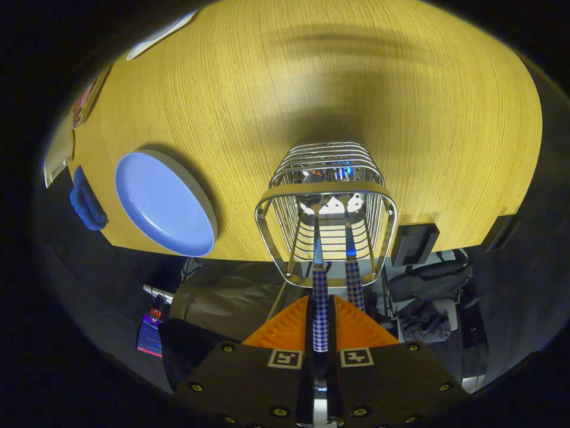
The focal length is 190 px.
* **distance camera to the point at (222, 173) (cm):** 22.3
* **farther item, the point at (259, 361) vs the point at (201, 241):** point at (201, 241)
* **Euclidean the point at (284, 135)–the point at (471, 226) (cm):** 28.9
